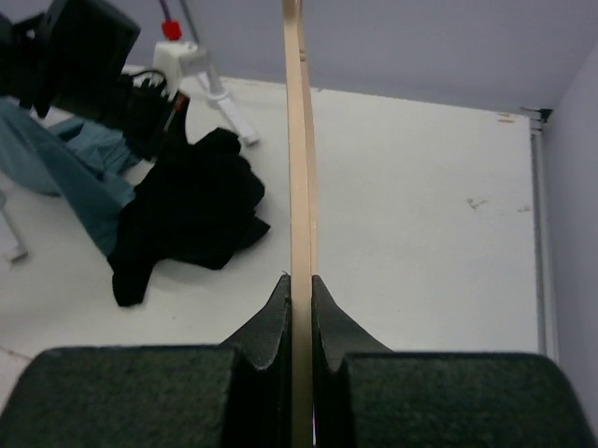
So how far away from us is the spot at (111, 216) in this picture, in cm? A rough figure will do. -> 60
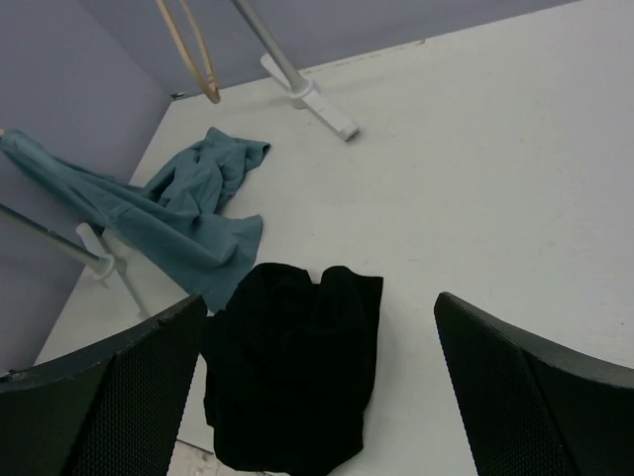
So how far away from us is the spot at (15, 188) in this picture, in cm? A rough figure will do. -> 75
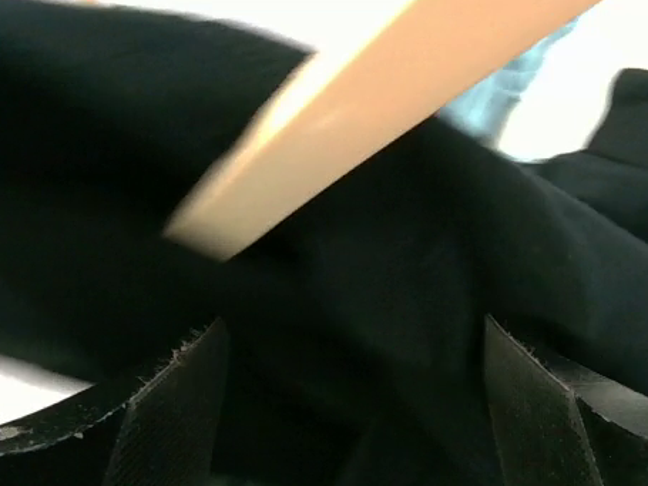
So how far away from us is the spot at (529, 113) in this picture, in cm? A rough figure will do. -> 49
